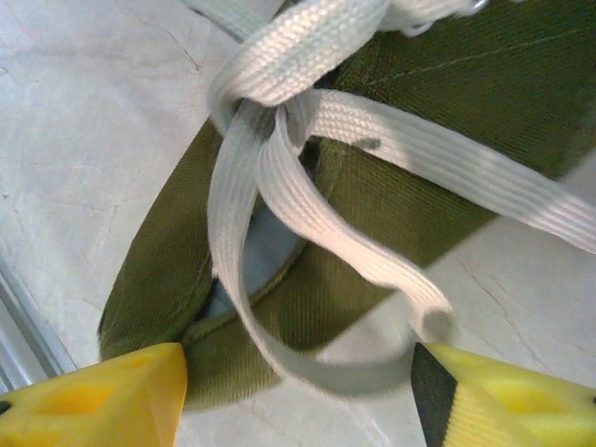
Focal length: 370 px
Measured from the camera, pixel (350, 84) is 3 in away.
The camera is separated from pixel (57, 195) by 7 in.
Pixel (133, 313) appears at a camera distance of 4 in.
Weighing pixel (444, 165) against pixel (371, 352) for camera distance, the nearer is pixel (444, 165).
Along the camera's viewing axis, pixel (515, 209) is 3 in out.
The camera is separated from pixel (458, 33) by 3 in.
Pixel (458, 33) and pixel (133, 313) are 4 in apart.
